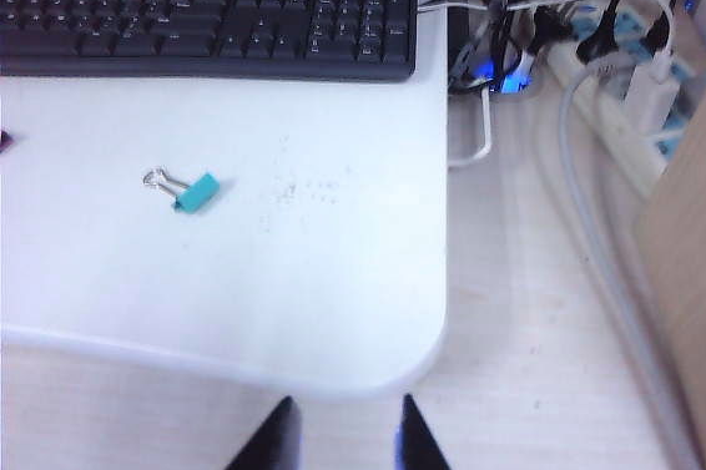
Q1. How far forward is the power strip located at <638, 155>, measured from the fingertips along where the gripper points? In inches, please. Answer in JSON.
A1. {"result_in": 12.4}

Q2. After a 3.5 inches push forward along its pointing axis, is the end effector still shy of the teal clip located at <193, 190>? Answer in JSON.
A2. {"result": true}

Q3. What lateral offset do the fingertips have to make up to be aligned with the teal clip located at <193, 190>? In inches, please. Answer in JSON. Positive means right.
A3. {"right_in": -4.8}

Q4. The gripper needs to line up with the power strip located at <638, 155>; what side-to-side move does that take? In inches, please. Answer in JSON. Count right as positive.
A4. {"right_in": 6.9}

